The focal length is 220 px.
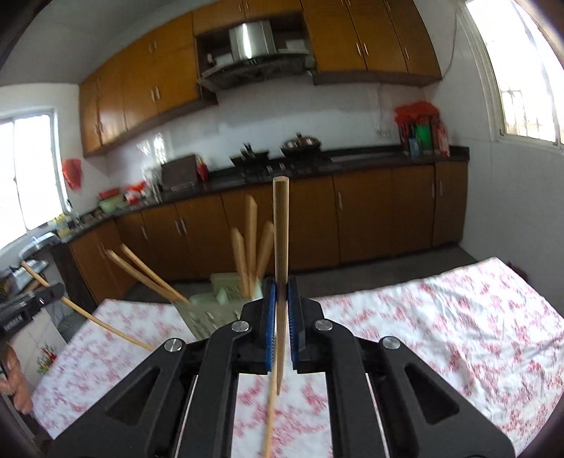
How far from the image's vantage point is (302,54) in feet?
3.623

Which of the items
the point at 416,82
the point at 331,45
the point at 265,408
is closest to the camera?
the point at 265,408

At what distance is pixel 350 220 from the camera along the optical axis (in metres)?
1.377

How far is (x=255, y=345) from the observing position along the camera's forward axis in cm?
7.2

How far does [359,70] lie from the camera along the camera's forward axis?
116.6 cm

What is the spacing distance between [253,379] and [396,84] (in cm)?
220.8

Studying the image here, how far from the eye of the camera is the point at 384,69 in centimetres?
113.5

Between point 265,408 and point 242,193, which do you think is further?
point 242,193

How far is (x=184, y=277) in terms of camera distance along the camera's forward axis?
164.0 cm

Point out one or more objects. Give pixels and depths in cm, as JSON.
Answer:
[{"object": "holder", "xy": [212, 303], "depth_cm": 25.9}]

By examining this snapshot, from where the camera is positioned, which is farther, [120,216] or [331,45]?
[120,216]

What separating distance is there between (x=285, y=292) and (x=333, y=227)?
4.377ft

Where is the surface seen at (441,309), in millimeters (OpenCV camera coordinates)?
(306, 154, 312)

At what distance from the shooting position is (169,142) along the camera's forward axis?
5.833 ft

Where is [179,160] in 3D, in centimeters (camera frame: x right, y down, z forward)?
(-93.7, -63.3, 178.2)

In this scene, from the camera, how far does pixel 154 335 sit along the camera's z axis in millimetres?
370

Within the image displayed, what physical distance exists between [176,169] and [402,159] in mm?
1881

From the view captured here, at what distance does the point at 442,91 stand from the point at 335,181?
1321 millimetres
